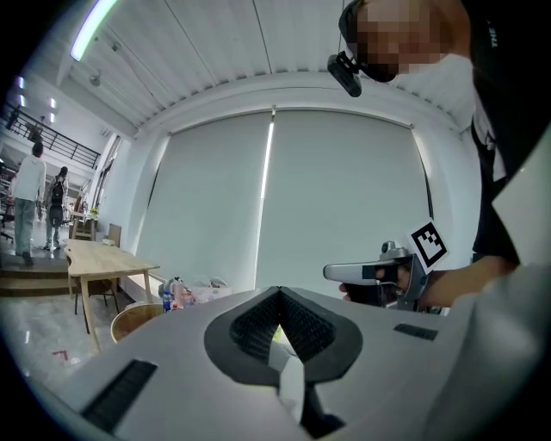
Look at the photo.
Q: Given 210 centimetres, is point x=375, y=246 nearer the camera than that?
A. Yes
B. No
A: A
Q: Which sits closer to the camera, point x=252, y=210 or point x=182, y=173, in this frame?
A. point x=252, y=210
B. point x=182, y=173
A: A
Q: Does the gap between the lens and point x=318, y=204 exceed 50 centimetres?
A. No
B. Yes
A: B
Q: What distance separates point x=260, y=154 from point x=285, y=236?
A. 335.3 centimetres
B. 83.3 centimetres
C. 167.1 centimetres
D. 672.7 centimetres
A: B
Q: Is the distance from the camera to point x=285, y=236 greater than the distance to point x=260, y=154?
A. No
B. Yes
A: A
Q: How far is point x=309, y=176 from me, looking through this camera?
A. 14.4 centimetres
B. 107.1 centimetres
C. 28.1 centimetres
D. 54.9 centimetres
A: B
Q: How far are point x=375, y=246 and point x=318, y=204 from each other?
A. 33.7 centimetres
B. 102.0 centimetres
C. 177.4 centimetres
D. 58.6 centimetres
A: D
Q: Please give distance of point x=309, y=176 from point x=252, y=210.
A. 179.8 centimetres
B. 57.9 centimetres
C. 102.0 centimetres
A: B
